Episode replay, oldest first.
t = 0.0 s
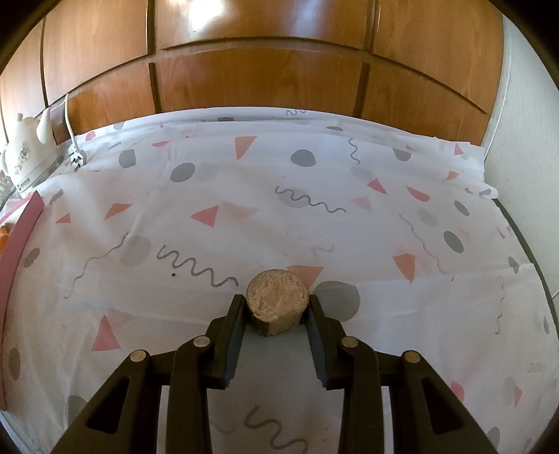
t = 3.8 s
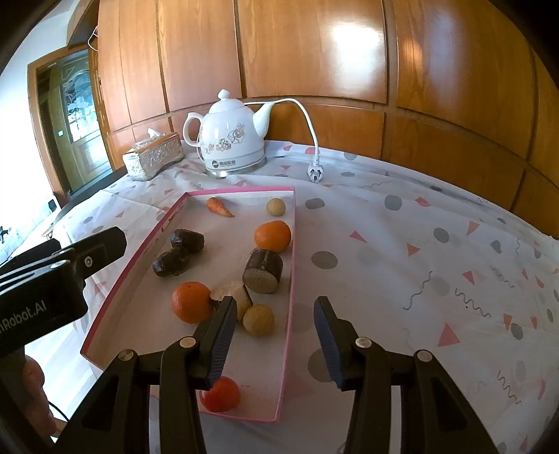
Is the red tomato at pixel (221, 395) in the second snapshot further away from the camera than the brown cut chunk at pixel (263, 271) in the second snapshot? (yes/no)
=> no
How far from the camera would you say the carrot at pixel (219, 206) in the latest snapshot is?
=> 32.0 centimetres
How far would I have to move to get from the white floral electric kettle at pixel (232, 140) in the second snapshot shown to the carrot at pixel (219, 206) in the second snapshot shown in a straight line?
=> 17.8 centimetres
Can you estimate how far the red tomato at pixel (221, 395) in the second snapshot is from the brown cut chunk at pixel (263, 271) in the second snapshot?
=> 10.8 centimetres
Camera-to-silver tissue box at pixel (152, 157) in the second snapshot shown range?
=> 51.3 centimetres
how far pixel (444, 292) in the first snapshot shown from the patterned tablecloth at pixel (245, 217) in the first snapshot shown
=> 17.9 centimetres
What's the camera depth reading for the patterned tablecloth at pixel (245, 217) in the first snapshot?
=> 17.5 centimetres
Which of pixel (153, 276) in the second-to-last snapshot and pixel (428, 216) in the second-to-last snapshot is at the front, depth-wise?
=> pixel (153, 276) in the second-to-last snapshot
